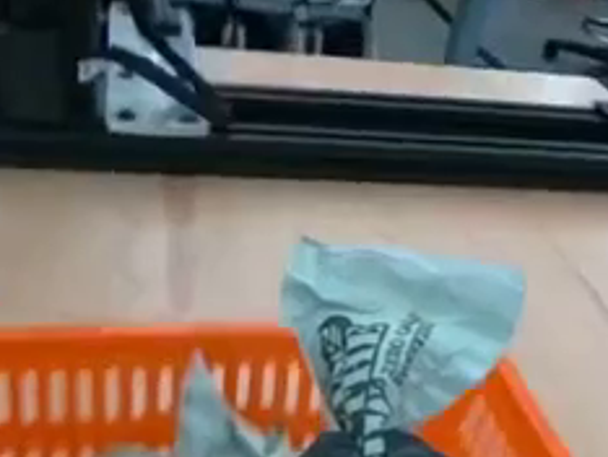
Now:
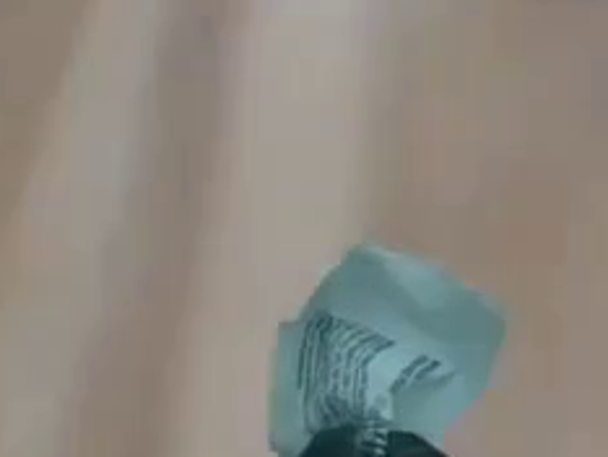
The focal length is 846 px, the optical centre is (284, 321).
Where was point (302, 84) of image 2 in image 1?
out of view
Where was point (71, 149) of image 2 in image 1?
out of view
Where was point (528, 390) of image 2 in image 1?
out of view
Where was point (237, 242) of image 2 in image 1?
out of view
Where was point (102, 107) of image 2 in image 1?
out of view
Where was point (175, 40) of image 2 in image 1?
out of view
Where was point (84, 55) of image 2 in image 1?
out of view
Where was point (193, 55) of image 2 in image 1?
out of view
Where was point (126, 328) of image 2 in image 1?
out of view
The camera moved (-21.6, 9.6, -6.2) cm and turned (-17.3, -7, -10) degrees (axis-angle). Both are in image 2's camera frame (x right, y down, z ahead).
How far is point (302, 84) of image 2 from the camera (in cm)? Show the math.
Same point in image 1: out of view, so can't triangulate
Depth ≈ 23.3 cm
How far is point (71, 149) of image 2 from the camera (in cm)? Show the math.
Same point in image 1: out of view, so can't triangulate
Depth ≈ 20.5 cm
